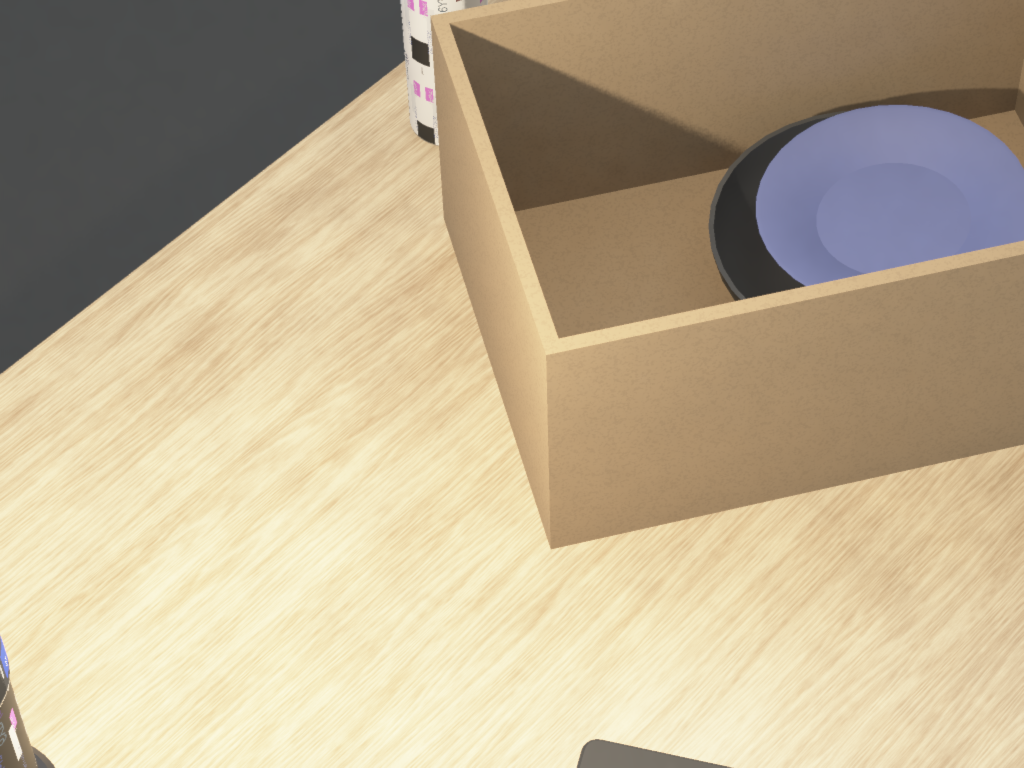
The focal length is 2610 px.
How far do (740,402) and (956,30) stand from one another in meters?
0.332

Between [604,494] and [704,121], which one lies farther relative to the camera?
[704,121]

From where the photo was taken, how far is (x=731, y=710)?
4.553 feet

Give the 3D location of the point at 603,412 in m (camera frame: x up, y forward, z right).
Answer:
(-0.015, 1.373, 0.048)

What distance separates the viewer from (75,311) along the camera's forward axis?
2515 mm

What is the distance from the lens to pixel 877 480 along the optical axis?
4.860 feet

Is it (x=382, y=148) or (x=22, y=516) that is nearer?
(x=22, y=516)

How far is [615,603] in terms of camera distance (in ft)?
4.701

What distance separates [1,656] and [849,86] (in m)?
0.666

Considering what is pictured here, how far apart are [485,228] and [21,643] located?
34.1 centimetres

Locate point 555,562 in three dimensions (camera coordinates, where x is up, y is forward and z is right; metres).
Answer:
(-0.099, 1.451, 0.024)

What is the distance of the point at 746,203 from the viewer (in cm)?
157.6

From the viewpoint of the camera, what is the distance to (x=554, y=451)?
1388 millimetres

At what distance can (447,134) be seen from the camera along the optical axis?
1.518 metres

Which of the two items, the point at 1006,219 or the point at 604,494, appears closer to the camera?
the point at 604,494

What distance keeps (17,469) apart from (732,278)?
43.0 centimetres

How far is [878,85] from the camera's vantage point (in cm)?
161.0
